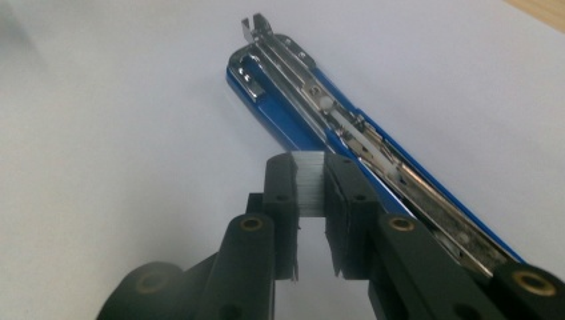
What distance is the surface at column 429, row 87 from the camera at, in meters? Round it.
0.21

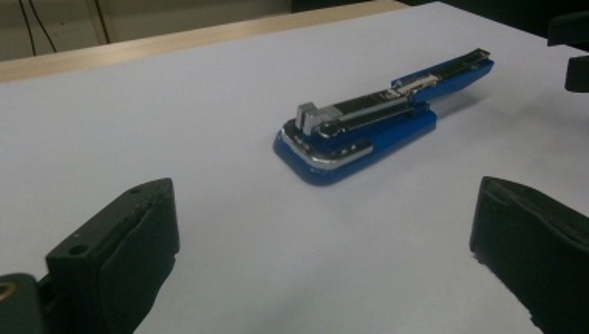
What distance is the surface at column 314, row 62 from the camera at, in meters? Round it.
0.35

